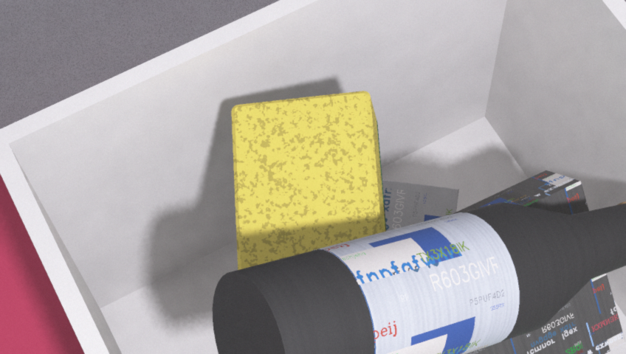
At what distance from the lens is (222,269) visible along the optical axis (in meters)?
0.750

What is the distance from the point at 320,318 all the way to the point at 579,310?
212 millimetres

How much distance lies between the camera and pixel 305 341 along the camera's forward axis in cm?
44.7

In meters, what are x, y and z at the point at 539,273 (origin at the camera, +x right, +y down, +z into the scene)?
(0.097, 0.041, 0.507)

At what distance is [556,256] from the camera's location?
0.514m

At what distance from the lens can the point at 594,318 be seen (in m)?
0.619

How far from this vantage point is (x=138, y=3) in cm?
185.3

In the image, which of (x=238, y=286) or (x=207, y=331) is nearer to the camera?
(x=238, y=286)

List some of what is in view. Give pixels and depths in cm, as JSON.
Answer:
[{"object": "sponge", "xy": [305, 175], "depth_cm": 56.0}]

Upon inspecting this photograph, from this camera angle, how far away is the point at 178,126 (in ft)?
2.001

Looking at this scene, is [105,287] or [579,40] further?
[105,287]

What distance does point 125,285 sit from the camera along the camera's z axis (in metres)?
0.732

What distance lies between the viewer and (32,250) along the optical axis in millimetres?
764

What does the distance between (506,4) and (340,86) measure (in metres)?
0.108

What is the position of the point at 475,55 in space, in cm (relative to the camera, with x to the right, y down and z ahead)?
(9.7, -7.3, 71.2)

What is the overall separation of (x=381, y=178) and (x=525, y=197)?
77mm

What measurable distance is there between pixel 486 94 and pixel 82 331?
0.357 metres

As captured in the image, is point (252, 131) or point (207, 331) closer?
point (252, 131)
